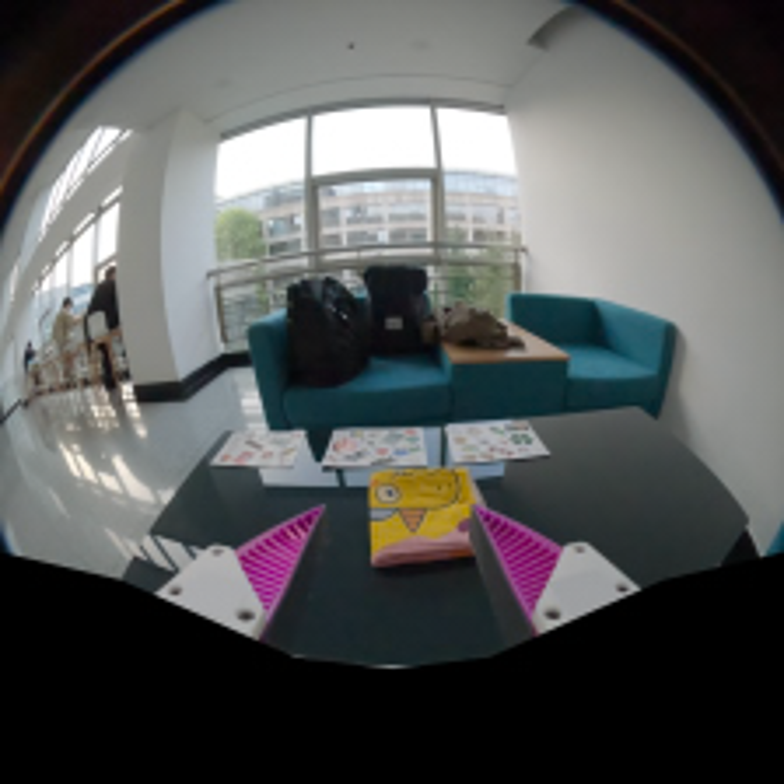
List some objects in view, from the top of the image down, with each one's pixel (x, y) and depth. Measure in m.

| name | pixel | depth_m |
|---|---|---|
| black backpack | [400, 309] | 1.367 |
| brown bag | [456, 323] | 1.089 |
| black backpack | [327, 327] | 1.006 |
| teal sofa | [621, 355] | 1.277 |
| teal sofa | [404, 390] | 1.040 |
| white sticker sheet | [491, 439] | 0.651 |
| white sticker sheet | [386, 446] | 0.653 |
| white sticker sheet | [260, 449] | 0.655 |
| yellow folded cloth | [418, 516] | 0.429 |

